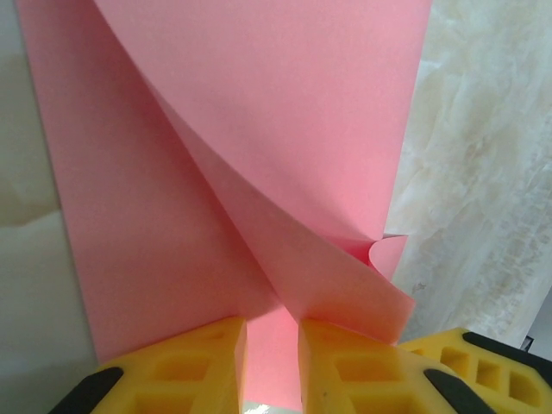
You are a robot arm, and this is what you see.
the surface at [293, 116] vs the surface at [533, 187], which is further away
Answer in a sentence.
Of the surface at [293, 116] and the surface at [533, 187], the one sitting further away is the surface at [533, 187].

the surface at [507, 45] vs the surface at [176, 166], which is further away
Answer in a sentence.
Of the surface at [507, 45] and the surface at [176, 166], the one sitting further away is the surface at [507, 45].

Does the surface at [369, 24] sit beyond the 4 cm mark from the camera? (Y/N)
Y

Tell me the distance from the camera to the paper at pixel [260, 129]. I need it in centimeters. Answer in a sentence.
Relative to the camera, the paper at pixel [260, 129] sits at a depth of 7.3 cm.

Range to the surface at [332, 329]? I need it in centimeters. Answer in a sentence.
In this image, the depth of the surface at [332, 329] is roughly 8.2 cm.

Please determine how far apart the surface at [332, 329] and the paper at pixel [260, 129] are. I need it in centimeters. Answer in a sentence.
The 3D distance between the surface at [332, 329] and the paper at pixel [260, 129] comes to 5.0 cm.

